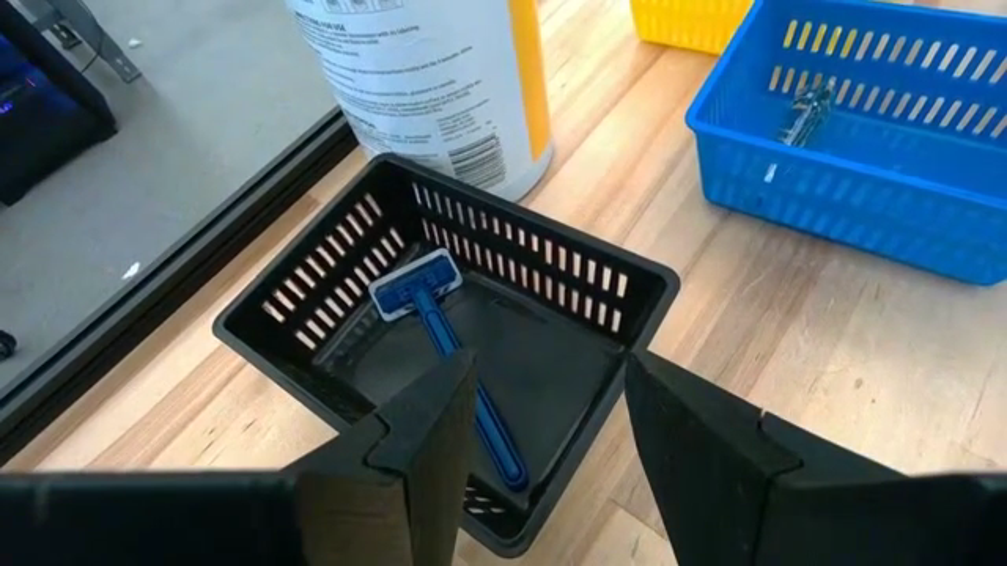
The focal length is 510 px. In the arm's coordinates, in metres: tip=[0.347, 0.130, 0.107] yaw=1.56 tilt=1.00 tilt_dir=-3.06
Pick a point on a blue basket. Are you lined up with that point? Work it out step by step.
Blue basket: at (889, 186)
Spot straight below the gripper: (568, 465)
Gap right in the picture: about 0.129 m
Gap up in the picture: about 0.095 m
Picture right, in the arm's axes = (cos(yaw), sin(yaw)) = (cos(1.56), sin(1.56)) = (0.011, 1.000)
Picture up, in the arm's axes = (-sin(yaw), cos(yaw)) = (-1.000, 0.011)
Move = gap right * picture right + gap up * picture up = 0.129 * (0.011, 1.000) + 0.095 * (-1.000, 0.011) = (-0.094, 0.130) m
Goal = tip + move = (0.347, 0.130) + (-0.094, 0.130) = (0.253, 0.260) m
Length of the move = sqrt((-0.094)^2 + 0.130^2) = 0.160 m
Lined up (within 0.02 m)? 0.160 >= 0.02, so no
